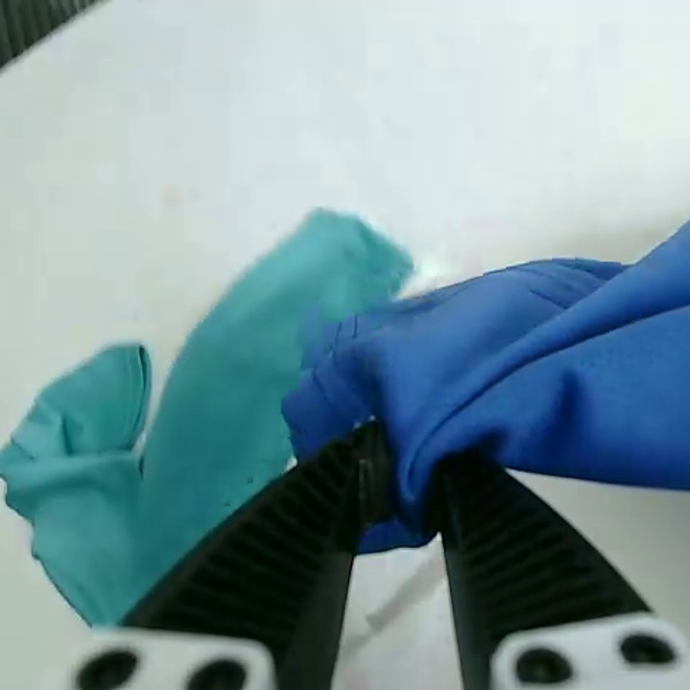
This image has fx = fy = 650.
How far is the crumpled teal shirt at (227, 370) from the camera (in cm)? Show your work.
Physical size ≈ 26.0 cm
Edges: (31, 550), (379, 233)
Apparent size = sqrt((379 - 31)^2 + (550 - 233)^2) = 471 px
Distance = focal length * physical size / apparent size = 650 * 26.0 / 471 = 35.9 cm
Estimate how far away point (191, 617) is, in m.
0.081
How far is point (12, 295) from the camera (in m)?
0.395
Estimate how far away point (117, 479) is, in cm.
35.2
